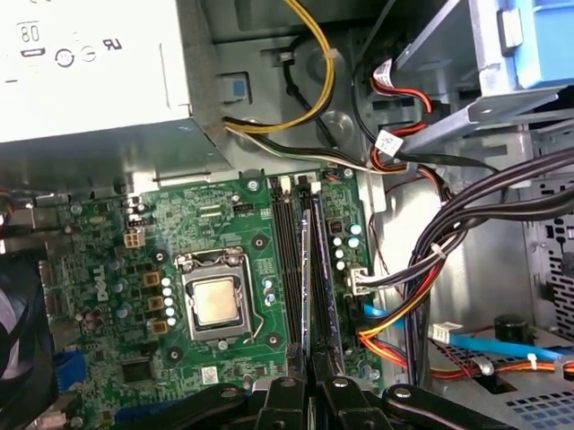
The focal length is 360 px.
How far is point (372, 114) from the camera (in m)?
0.280
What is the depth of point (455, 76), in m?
0.242
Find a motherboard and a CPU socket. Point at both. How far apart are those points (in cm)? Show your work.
Motherboard: at (174, 299), depth ~ 26.6 cm
CPU socket: at (216, 277), depth ~ 26.4 cm
Difference across the image ~ 3.7 cm
Depth difference = 26.6 - 26.4 = 0.2 cm
Distance = sqrt(difference across the image**2 + depth difference**2) = sqrt(3.7**2 + 0.2**2) = 3.7 cm
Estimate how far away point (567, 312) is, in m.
0.279
